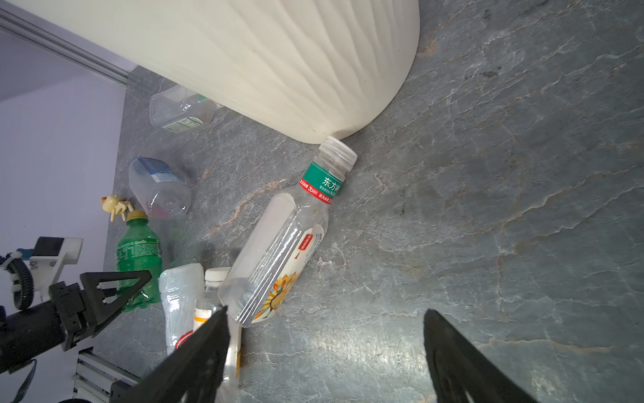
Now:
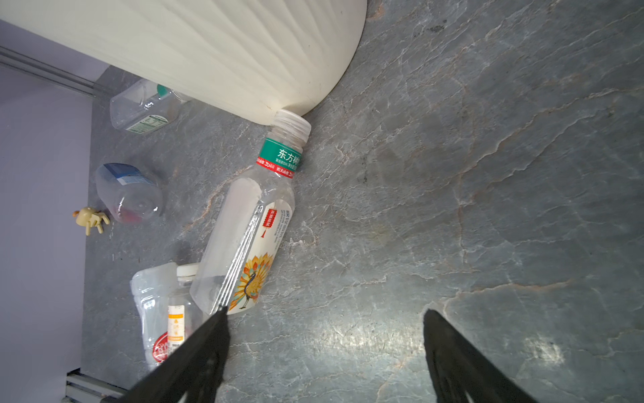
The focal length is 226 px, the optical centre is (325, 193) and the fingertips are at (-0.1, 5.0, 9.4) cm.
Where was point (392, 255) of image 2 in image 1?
[425, 291]
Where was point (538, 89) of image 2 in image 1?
[594, 150]
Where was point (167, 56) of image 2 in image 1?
[238, 85]
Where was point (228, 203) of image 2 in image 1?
[265, 220]
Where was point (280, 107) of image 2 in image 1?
[326, 132]
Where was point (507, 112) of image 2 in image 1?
[559, 168]
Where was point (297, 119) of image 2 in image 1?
[344, 148]
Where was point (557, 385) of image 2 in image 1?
out of view
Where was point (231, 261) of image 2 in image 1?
[262, 276]
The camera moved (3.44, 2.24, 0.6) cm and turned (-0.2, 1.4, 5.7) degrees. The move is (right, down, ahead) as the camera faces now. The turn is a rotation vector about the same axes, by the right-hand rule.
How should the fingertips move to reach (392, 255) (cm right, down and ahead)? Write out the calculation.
Same point in image 1: (425, 291)
Lens distortion: small
Corrected for the turn = (425, 291) rotated by (0.2, -1.4, -5.7) degrees = (427, 279)
Shift in x = 427 - 392 = 35 px
Pixels from centre = 427 - 325 = 102 px
Depth = (focal length * move right - pixels from centre * move ahead) / shift = (226 * 3.44 - 102 * 0.6) / 35 = (777.44 - 61.2) / 35 = 716.24 / 35 = 20.5 cm
Right of the camera: about 6.1 cm
Down from the camera: about 5.2 cm
From the fingertips = (right, down, depth) - fingertips = (6.1, 5.2, 20.5) - (-0.1, 5.0, 9.4) = (6.2, 0.2, 11.1) cm
Between the fingers? no
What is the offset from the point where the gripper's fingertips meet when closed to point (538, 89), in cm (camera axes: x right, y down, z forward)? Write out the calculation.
Same point in image 1: (594, 150)
Lens distortion: small
Corrected for the turn = (594, 150) rotated by (0.2, -1.4, -5.7) degrees = (576, 125)
Shift in x = 576 - 538 = 38 px
Pixels from centre = 576 - 325 = 251 px
Depth = (focal length * move right - pixels from centre * move ahead) / shift = (226 * 3.44 - 251 * 0.6) / 38 = (777.44 - 150.6) / 38 = 626.84 / 38 = 16.5 cm
Right of the camera: about 15.6 cm
Down from the camera: about -7.2 cm
From the fingertips = (right, down, depth) - fingertips = (15.6, -7.2, 16.5) - (-0.1, 5.0, 9.4) = (15.7, -12.2, 7.1) cm
Between the fingers? no
